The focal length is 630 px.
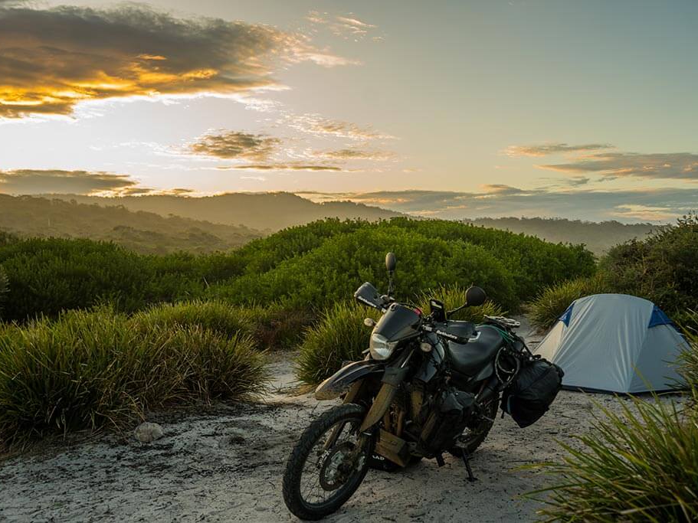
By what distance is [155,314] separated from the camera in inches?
427

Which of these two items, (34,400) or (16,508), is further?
(34,400)

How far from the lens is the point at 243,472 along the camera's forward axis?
19.9 feet

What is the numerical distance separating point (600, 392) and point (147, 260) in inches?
620

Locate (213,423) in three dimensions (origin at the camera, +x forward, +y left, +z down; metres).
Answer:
(7.17, 1.54, 1.84)

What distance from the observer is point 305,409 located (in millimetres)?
8012

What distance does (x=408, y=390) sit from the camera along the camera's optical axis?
5120 millimetres

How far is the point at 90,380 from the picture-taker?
667 cm

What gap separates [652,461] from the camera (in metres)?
3.35

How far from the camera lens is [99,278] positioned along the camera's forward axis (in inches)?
661

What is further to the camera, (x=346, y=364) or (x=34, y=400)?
(x=34, y=400)

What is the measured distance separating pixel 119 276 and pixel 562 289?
1173 centimetres

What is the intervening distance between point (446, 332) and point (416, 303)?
8.90m

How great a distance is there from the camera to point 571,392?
29.1 feet

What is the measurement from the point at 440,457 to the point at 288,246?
1663 centimetres

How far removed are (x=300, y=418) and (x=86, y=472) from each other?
250 centimetres

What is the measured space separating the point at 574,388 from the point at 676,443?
232 inches

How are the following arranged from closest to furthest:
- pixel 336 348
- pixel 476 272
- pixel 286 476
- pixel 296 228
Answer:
pixel 286 476 → pixel 336 348 → pixel 476 272 → pixel 296 228

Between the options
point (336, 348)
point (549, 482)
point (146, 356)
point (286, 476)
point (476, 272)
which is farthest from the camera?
point (476, 272)

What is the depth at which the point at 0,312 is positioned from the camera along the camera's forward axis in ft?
45.5

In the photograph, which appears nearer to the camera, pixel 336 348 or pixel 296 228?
pixel 336 348

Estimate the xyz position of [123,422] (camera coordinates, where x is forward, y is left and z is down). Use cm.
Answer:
(679, 242, 173)

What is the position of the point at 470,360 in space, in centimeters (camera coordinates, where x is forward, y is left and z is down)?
(561, -109, 89)
